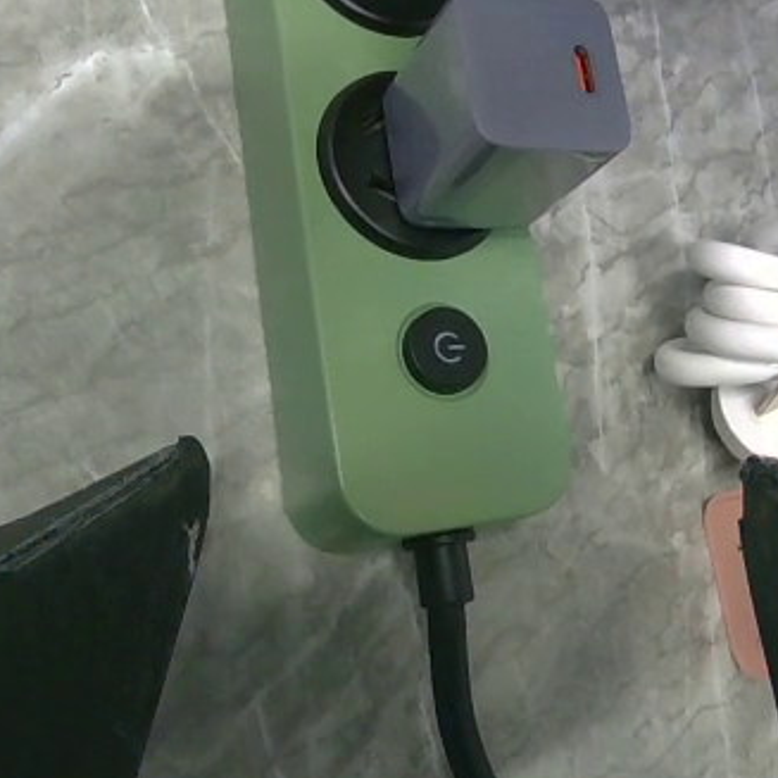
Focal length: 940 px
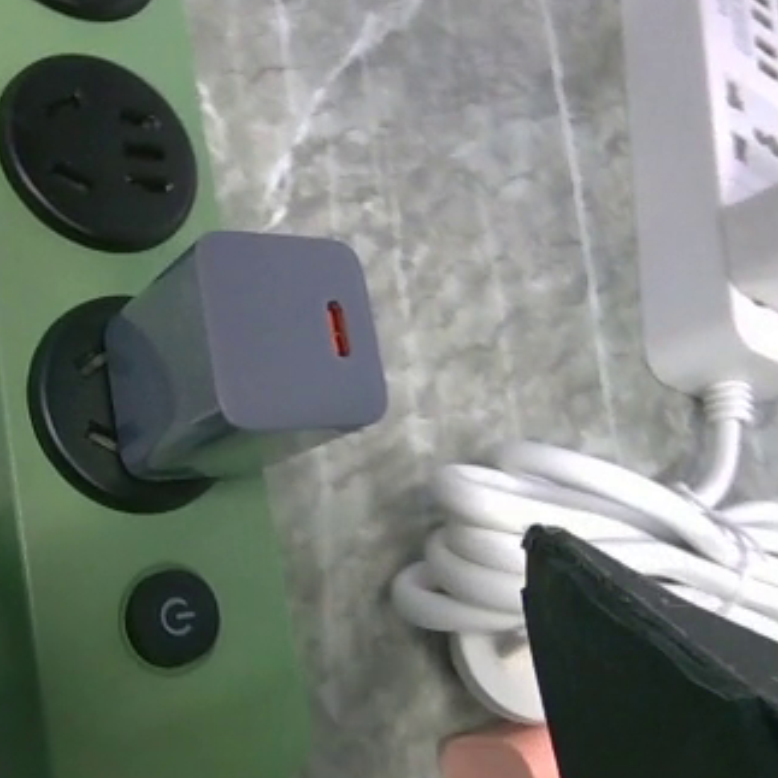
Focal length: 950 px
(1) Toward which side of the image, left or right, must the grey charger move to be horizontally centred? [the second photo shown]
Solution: right
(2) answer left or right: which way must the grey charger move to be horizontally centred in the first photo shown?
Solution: left
